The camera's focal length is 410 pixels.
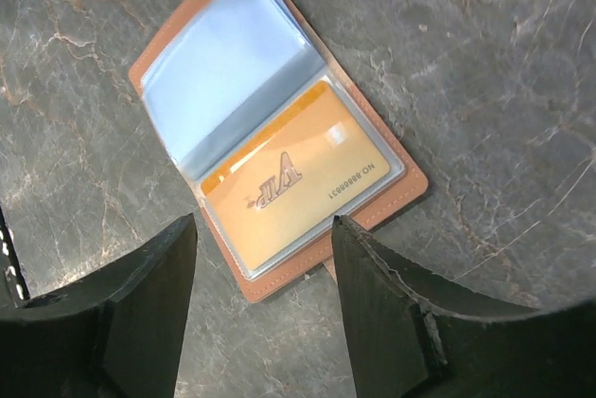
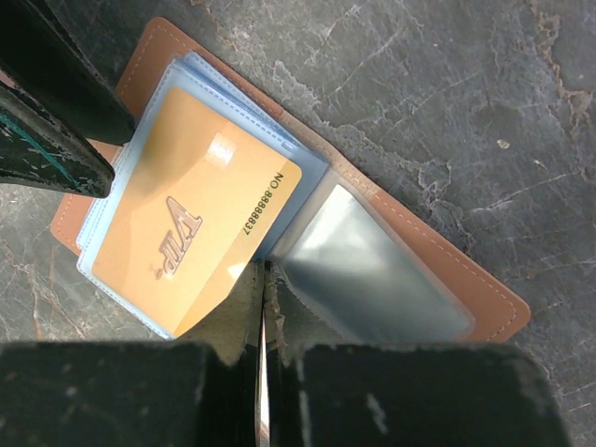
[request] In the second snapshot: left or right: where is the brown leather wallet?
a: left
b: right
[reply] b
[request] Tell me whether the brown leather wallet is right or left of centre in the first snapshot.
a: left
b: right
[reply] b
